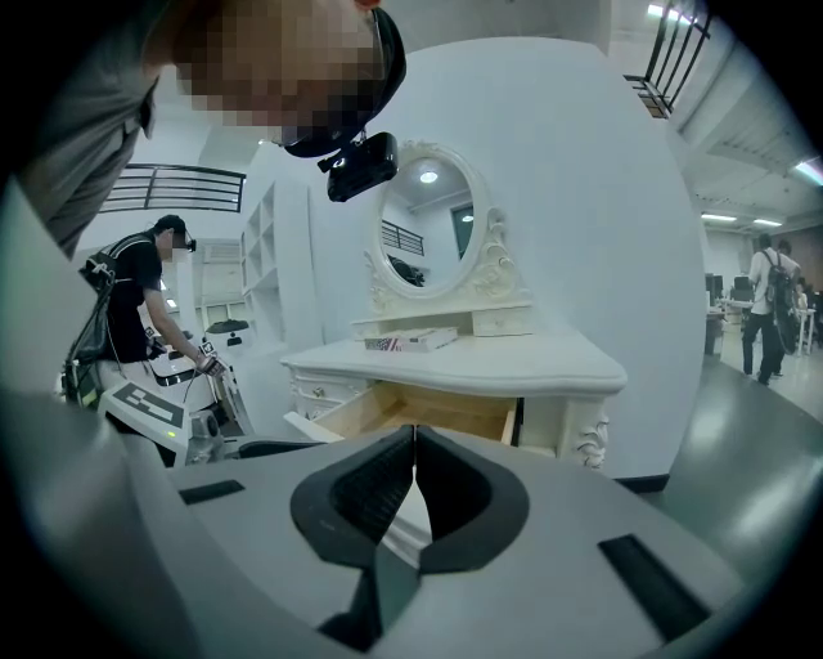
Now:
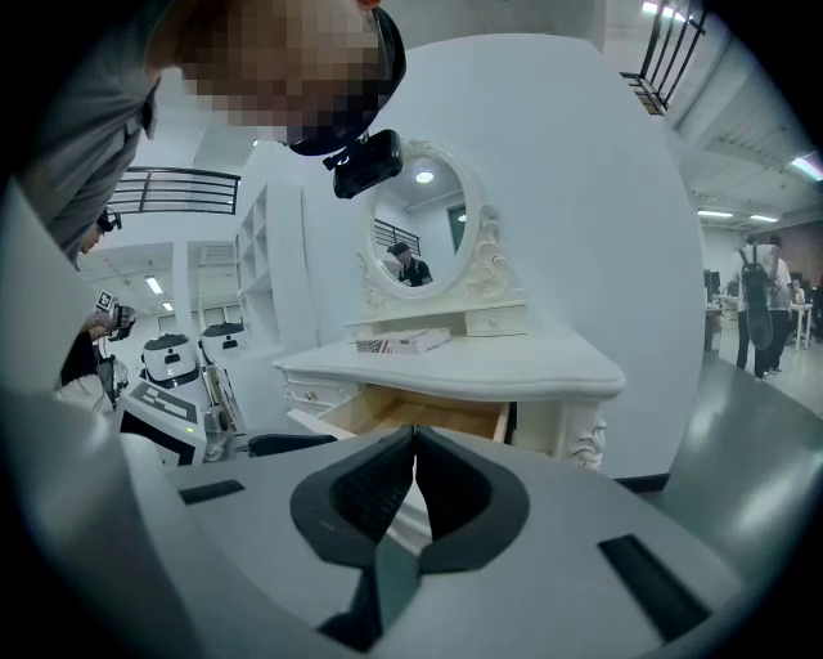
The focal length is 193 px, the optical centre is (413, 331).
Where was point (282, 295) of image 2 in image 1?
[288, 293]
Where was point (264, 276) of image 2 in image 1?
[270, 274]
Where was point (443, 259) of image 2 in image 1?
[447, 259]
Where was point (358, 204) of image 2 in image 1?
[363, 204]
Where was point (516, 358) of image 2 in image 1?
[523, 356]
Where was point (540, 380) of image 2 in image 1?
[547, 376]
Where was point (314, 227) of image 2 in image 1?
[321, 226]
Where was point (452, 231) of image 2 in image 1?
[455, 231]
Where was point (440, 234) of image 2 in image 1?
[444, 235]
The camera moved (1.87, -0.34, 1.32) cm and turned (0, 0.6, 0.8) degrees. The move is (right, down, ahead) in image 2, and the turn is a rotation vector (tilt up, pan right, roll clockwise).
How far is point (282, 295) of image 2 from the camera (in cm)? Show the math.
Same point in image 1: (288, 293)
Lens distortion: too large to triangulate
Depth by eye ≈ 104.2 cm
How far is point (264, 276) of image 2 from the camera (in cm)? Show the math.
Same point in image 1: (270, 274)
Lens distortion: too large to triangulate
Depth by eye ≈ 110.3 cm
